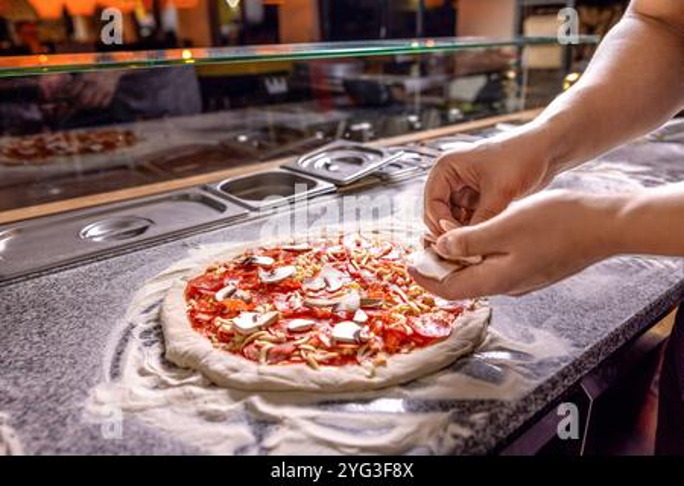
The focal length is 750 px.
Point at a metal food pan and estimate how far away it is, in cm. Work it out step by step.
Position in the image: (269, 189)
Endpoints: (209, 189), (333, 186)
Apparent size = sqrt((333 - 209)^2 + (189 - 186)^2) = 124 px
Physical size ≈ 19.1 cm
Depth = focal length * physical size / apparent size = 750 * 19.1 / 124 = 115.5 cm
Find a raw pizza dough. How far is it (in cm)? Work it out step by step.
Position in the image: (301, 374)
Endpoints: (167, 347), (468, 353)
Apparent size = sqrt((468 - 167)^2 + (353 - 347)^2) = 301 px
Physical size ≈ 26.7 cm
Depth = focal length * physical size / apparent size = 750 * 26.7 / 301 = 66.5 cm
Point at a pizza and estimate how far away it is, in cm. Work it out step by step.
Position in the image: (315, 316)
Endpoints: (163, 319), (488, 316)
Apparent size = sqrt((488 - 163)^2 + (319 - 316)^2) = 325 px
Physical size ≈ 31.9 cm
Depth = focal length * physical size / apparent size = 750 * 31.9 / 325 = 73.6 cm
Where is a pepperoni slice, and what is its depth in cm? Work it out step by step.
Position in the image: (433, 325)
Endpoints: (411, 325), (452, 324)
Apparent size = sqrt((452 - 411)^2 + (325 - 324)^2) = 41 px
Physical size ≈ 4.0 cm
Depth = focal length * physical size / apparent size = 750 * 4.0 / 41 = 73.2 cm
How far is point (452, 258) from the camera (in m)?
0.658
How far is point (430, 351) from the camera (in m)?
0.681
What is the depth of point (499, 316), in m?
0.757
